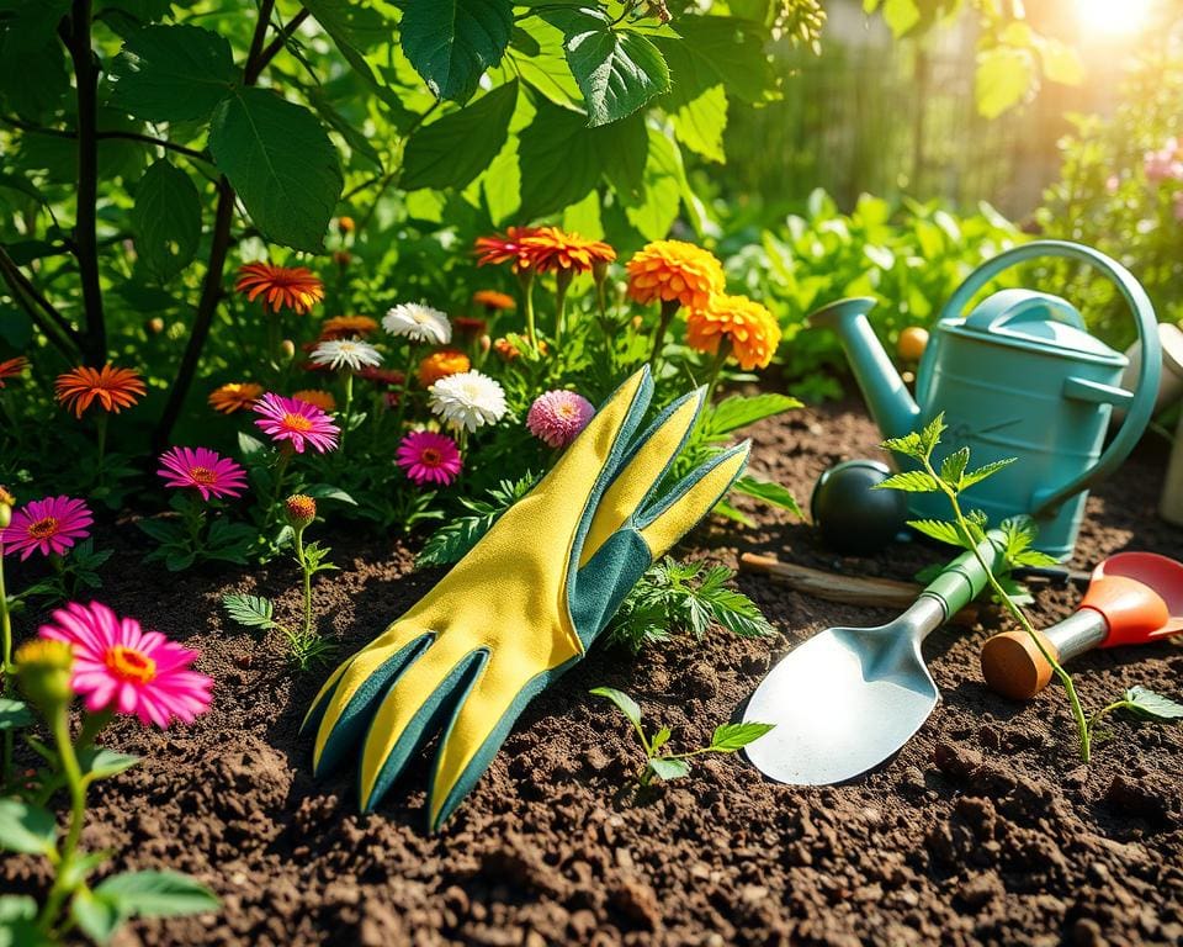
Measure the width of the metal trowel from the image. Tell me briefly. 88 mm, roughly.
Along its longest axis, how long is the pair of gardening gloves? Tell me briefly. Roughly 325 mm.
